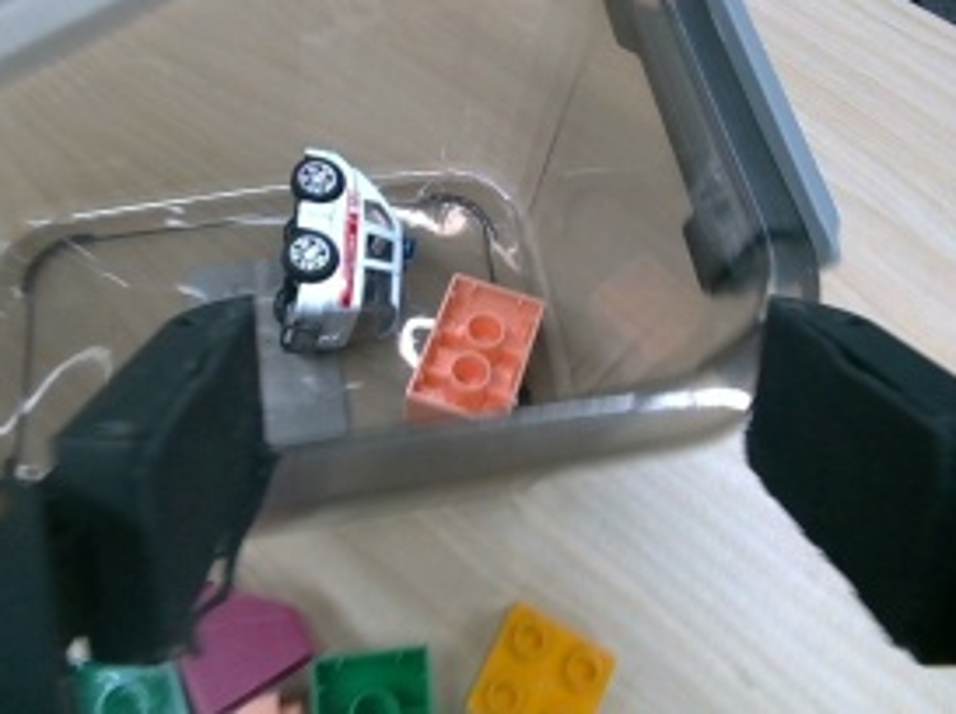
Planning a pinch grasp on the small white toy car: how wide is it?
Answer: 1.5 inches
I'm curious how long the small white toy car is.
Answer: 2.3 inches
how far away is the small white toy car from the camera in this shot
Answer: 9.0 inches
